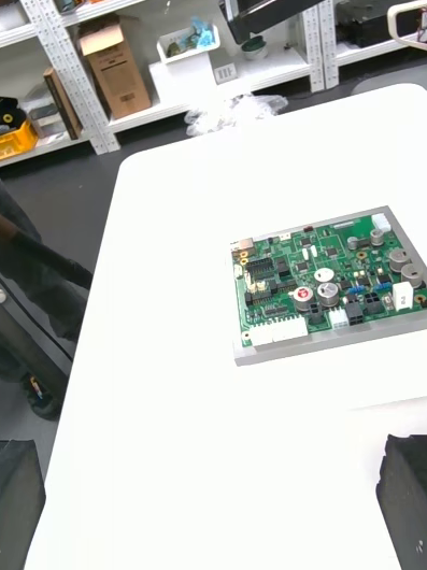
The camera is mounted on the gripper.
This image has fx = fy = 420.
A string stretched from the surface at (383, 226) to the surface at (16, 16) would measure 2.5 m.
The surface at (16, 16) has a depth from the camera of 2.1 m.
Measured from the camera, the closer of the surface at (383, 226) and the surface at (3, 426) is the surface at (383, 226).
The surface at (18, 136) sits 2.4 m from the camera.
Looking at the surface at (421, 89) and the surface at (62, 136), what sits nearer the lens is the surface at (421, 89).
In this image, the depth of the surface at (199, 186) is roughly 0.9 m.
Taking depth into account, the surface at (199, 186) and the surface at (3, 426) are 1.1 m apart.
